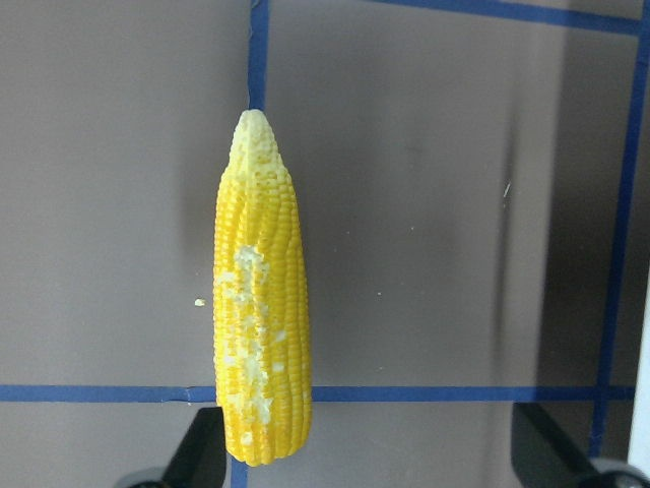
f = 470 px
Input: How much more must the gripper move forward for its fingers to be level with the corn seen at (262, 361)? [centimeters] Roughly is fine.
Output: 7
Input: How far to the side of the end effector does the corn lie? [centimeters] Roughly is fine. Positive means right.
Output: -5
